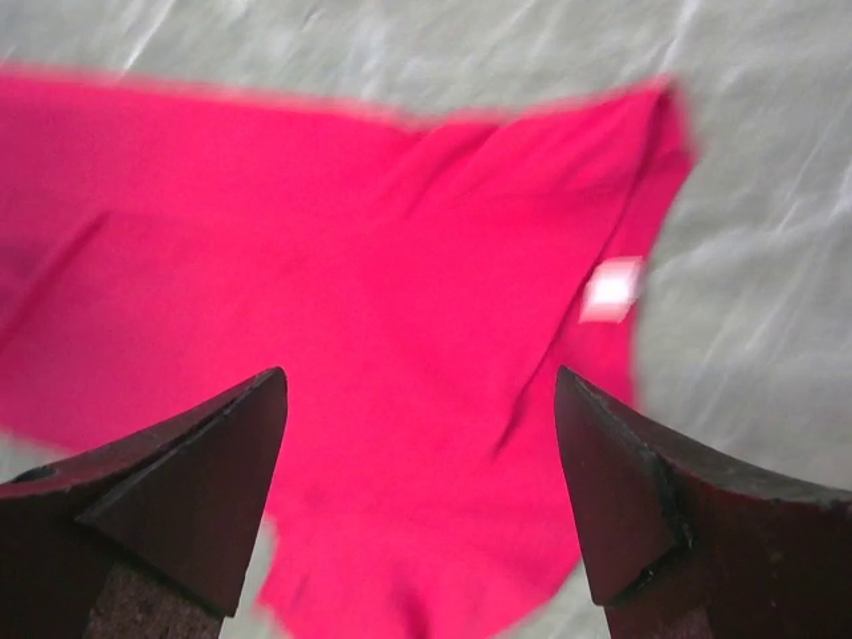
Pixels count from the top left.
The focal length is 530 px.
[request] Looking at this frame, how far are the fingertips from the small white label? (in centimetres) Use a full sentence.
[reply] The gap between the jaw tips and the small white label is about 21.1 cm.
